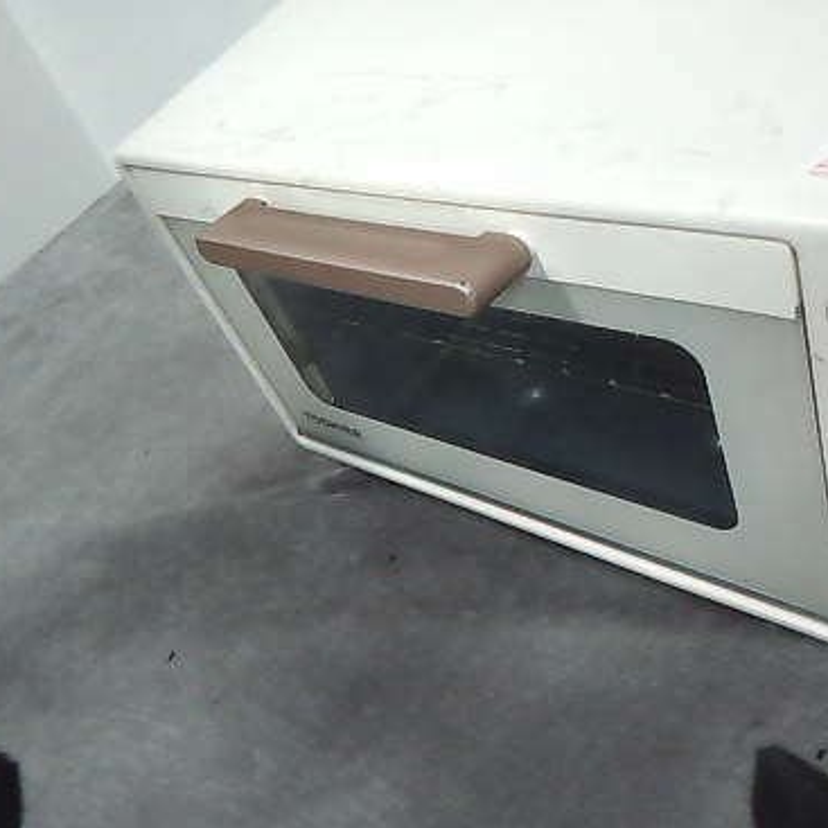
vertical offset, wrist-cam image, gripper line to the handle located at column 420, row 269
In cm, please. Digits only. Use signs: + is down.
-3.7

If the hand keeps moving straight where it points, how far until the fingertips are level with the handle located at column 420, row 269, in cm? Digits only.
20.7

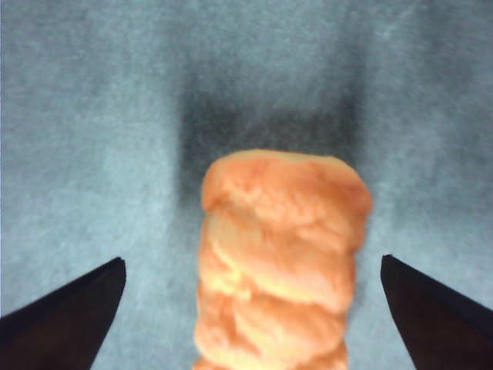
vertical offset, wrist-cam image, gripper line to the bread
In cm, please. Digits only. Positive means down.
-1.9

